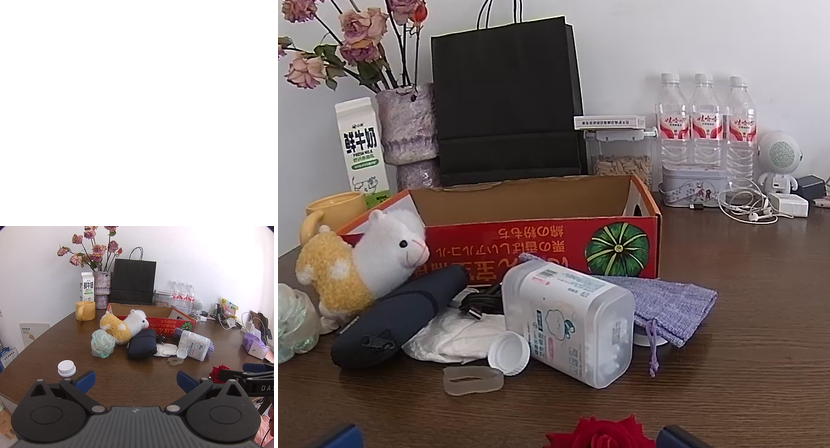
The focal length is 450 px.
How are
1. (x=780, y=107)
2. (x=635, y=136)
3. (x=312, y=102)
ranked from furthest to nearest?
(x=312, y=102), (x=780, y=107), (x=635, y=136)

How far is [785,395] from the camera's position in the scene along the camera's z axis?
0.828 ft

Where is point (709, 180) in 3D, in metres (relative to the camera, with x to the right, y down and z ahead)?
(0.256, -0.079, 0.715)

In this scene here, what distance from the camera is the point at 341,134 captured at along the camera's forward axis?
29.61 inches

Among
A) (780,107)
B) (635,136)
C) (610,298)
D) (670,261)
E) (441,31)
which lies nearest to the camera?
(610,298)

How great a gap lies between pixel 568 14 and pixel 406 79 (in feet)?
1.064

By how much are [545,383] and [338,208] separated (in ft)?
1.508

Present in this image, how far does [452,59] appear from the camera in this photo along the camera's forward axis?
2.513 ft

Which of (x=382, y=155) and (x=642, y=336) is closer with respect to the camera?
(x=642, y=336)

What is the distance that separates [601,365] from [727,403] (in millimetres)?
86

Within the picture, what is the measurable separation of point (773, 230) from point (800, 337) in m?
0.313

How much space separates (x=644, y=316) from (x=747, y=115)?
0.603 m

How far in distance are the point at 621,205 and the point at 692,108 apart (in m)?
0.293

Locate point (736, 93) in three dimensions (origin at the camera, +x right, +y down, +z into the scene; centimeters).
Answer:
(33.4, -25.5, 76.3)

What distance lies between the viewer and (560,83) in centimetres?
73.3

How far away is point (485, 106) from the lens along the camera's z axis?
0.775 metres

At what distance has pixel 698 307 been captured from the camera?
317 millimetres

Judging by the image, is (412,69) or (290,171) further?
(290,171)

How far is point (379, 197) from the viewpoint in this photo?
805 millimetres

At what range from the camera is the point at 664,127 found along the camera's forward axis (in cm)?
78.5

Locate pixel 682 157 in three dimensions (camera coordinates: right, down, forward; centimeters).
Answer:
(23.1, -12.6, 78.8)

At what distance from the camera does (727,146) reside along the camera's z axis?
774 mm

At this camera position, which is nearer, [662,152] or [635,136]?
[635,136]
